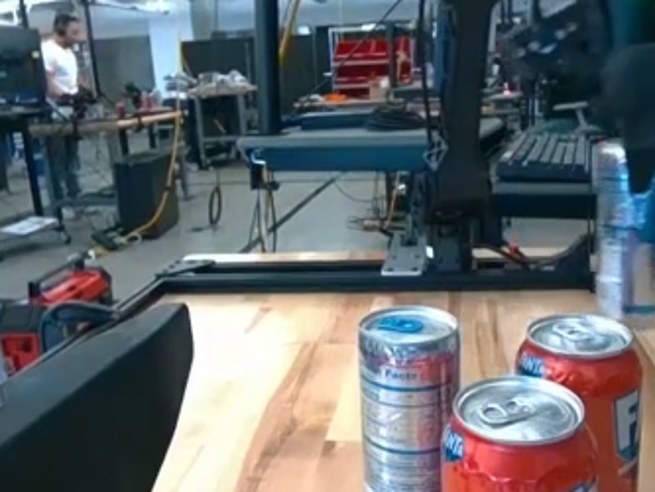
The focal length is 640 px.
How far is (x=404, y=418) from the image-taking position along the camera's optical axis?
31.7 cm

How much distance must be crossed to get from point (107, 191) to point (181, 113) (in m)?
0.833

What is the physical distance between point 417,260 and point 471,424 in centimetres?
56.5

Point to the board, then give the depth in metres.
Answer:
(272,374), 0.590 metres

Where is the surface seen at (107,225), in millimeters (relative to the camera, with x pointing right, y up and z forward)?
(-1549, 150, 4632)

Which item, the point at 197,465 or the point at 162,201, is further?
the point at 162,201

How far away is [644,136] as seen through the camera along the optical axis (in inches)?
15.23

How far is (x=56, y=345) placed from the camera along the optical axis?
71.2cm

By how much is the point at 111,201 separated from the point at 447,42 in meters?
4.553

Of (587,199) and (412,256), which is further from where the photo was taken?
(587,199)

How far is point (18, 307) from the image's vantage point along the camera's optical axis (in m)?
2.329

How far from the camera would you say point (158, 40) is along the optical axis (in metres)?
5.300

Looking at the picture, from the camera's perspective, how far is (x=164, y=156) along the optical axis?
181.79 inches

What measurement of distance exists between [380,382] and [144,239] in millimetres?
4201

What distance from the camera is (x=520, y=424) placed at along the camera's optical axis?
0.826ft

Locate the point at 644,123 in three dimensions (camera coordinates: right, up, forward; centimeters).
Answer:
(19.8, 7.7, 38.1)

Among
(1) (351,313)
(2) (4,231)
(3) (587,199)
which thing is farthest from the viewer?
(2) (4,231)

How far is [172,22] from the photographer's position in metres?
5.236
